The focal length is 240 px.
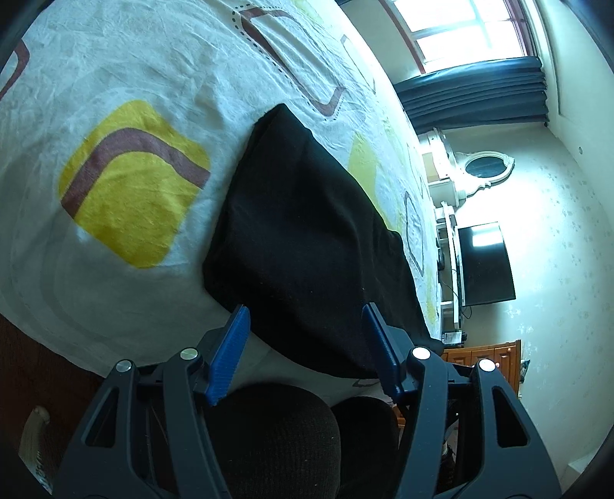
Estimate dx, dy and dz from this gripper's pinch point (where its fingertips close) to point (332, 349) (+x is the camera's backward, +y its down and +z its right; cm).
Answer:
(-3.3, 4.1, 2.0)

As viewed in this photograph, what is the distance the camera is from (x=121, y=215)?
88mm

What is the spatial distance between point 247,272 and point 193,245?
3.3cm

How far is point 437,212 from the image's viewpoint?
2.27 m

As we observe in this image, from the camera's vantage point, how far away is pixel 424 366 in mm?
66

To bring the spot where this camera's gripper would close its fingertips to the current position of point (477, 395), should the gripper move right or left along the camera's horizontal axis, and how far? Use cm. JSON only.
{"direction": "right", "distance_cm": 5.7}

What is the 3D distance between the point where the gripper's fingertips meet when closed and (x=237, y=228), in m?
0.06

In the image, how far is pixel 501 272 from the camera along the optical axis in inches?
61.03

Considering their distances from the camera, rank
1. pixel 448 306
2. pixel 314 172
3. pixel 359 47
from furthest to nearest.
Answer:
1. pixel 448 306
2. pixel 359 47
3. pixel 314 172

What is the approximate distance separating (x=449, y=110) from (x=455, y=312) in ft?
8.58

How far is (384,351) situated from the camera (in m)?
0.08

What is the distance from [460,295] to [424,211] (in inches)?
49.39

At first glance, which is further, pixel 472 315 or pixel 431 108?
pixel 431 108

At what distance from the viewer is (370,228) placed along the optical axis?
28.1 cm

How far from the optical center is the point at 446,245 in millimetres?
2138

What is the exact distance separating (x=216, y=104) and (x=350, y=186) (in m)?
0.15

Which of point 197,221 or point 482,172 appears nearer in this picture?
point 197,221

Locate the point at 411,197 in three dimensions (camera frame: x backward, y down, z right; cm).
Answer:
(-71.5, -16.5, 34.8)

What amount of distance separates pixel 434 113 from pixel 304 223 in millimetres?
3423

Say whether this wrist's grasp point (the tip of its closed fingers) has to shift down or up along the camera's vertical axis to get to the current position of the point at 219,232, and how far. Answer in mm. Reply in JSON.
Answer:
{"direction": "up", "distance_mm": 43}

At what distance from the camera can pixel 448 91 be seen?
7.019ft

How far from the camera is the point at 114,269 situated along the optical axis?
0.09 meters

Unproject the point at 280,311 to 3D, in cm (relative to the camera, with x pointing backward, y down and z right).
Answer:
(-13.8, 3.8, -1.5)

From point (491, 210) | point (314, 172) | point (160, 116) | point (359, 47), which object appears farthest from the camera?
point (491, 210)

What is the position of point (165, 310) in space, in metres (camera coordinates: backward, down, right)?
(-0.110, 0.035, -0.077)

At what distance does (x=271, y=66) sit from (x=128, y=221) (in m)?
0.23

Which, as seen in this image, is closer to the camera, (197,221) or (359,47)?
(197,221)
